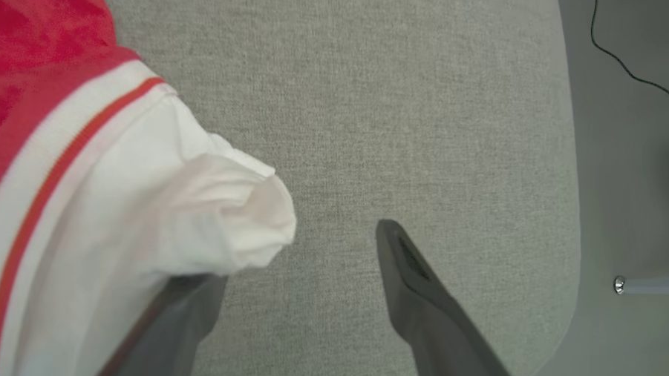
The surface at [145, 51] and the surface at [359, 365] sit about 158 mm from each other.
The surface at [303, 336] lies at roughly 153 mm from the camera.
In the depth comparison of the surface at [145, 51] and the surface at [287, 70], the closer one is the surface at [145, 51].
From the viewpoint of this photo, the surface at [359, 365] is 163 mm away.
